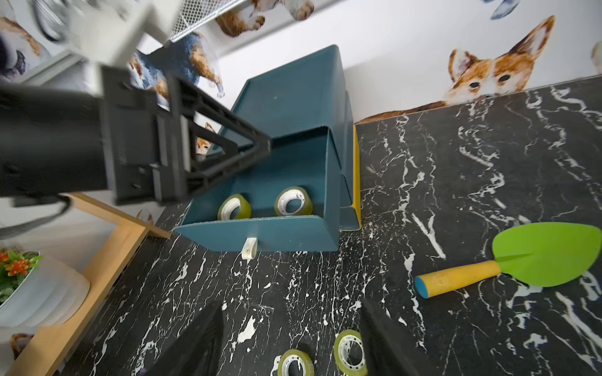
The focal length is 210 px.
[request] What distance is the desk @ 456,195 from the camera at (mm)?
[reply] Roughly 355 millimeters.
[request] Is the surface at 439,287 more in the foreground than the surface at 86,126? Reply YES or NO.
[reply] NO
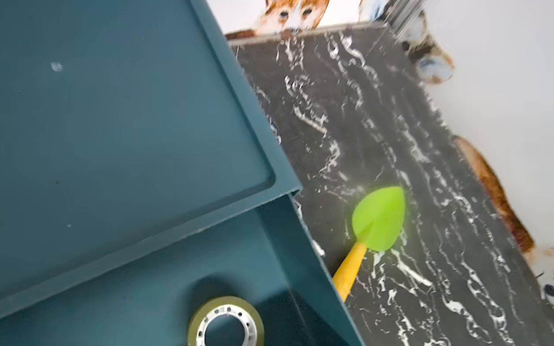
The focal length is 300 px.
[request] What distance is the surface at 168,301 from the camera at (mm)?
[reply] Roughly 179 millimeters.
[request] Is the surface at 331,190 more in the foreground than the surface at 259,107? Reply YES or NO.
[reply] NO
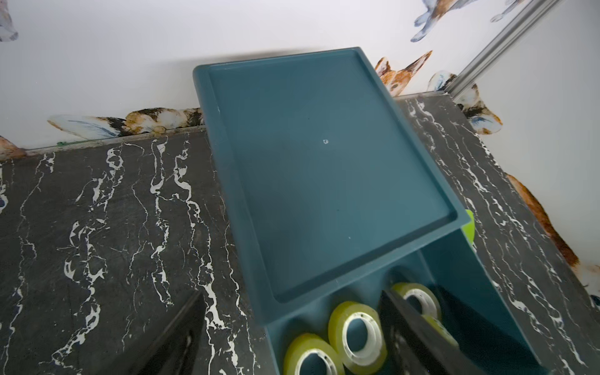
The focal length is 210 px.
[request] What distance is the open drawer @ 454,270 from the camera at (mm)?
[reply] Roughly 199 millimeters.
[request] Is the surface at 463,116 more in the foreground than the surface at 55,136? Reply YES or NO.
[reply] NO
